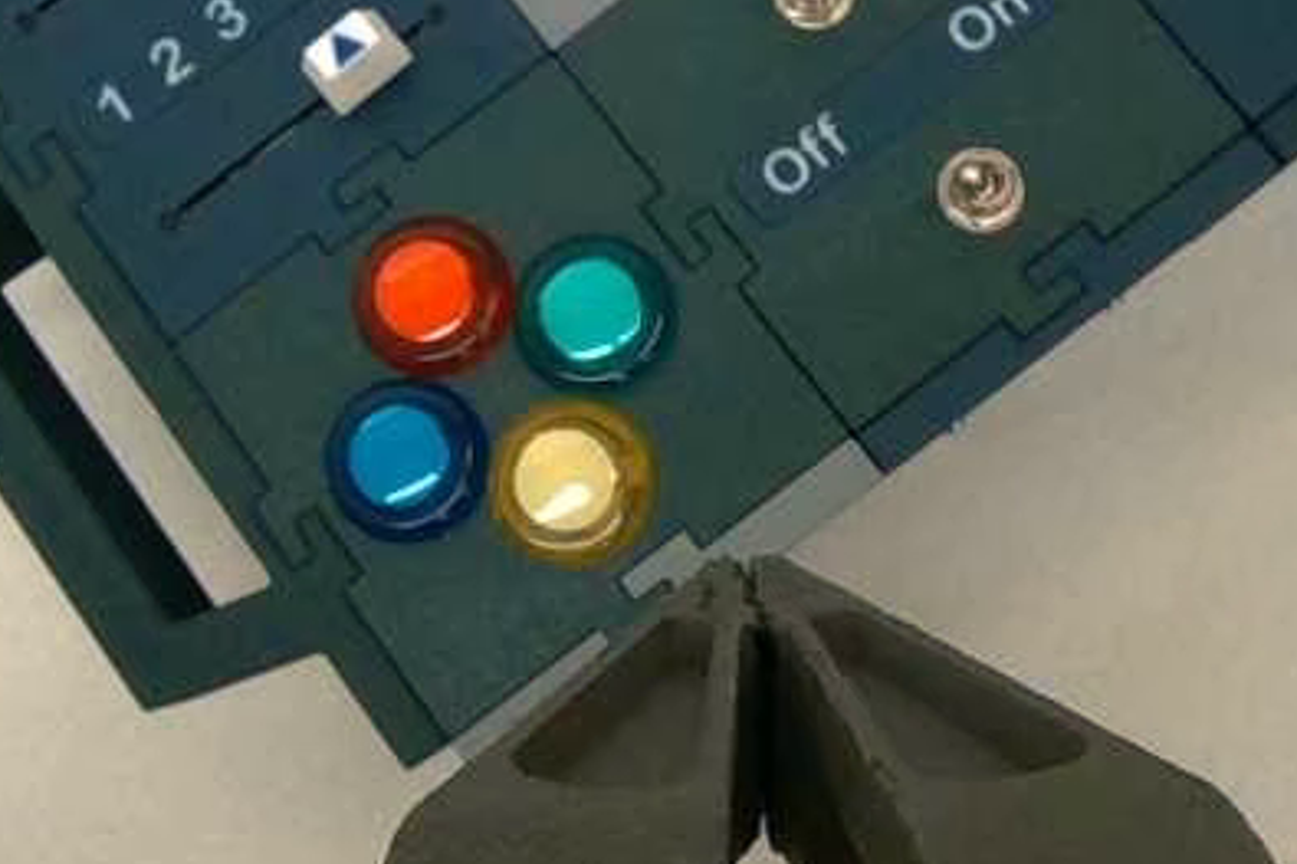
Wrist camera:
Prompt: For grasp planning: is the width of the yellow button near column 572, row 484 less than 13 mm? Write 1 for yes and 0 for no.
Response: 0

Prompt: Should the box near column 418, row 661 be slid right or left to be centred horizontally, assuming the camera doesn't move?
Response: Right

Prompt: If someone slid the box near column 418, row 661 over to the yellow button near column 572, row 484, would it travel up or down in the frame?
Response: Up

